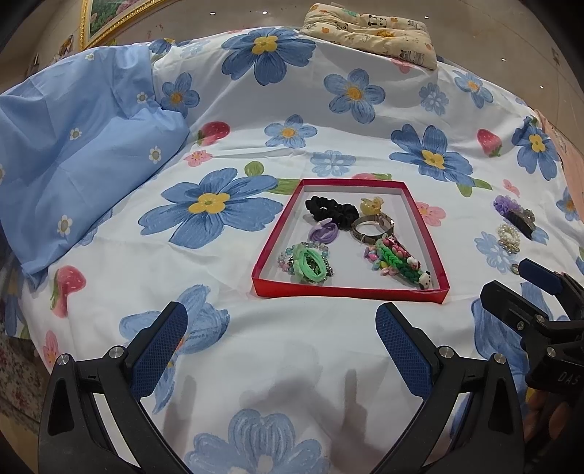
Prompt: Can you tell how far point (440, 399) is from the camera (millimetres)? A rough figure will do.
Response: 41

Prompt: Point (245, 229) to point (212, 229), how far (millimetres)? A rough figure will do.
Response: 57

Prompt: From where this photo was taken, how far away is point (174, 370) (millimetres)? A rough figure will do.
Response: 136

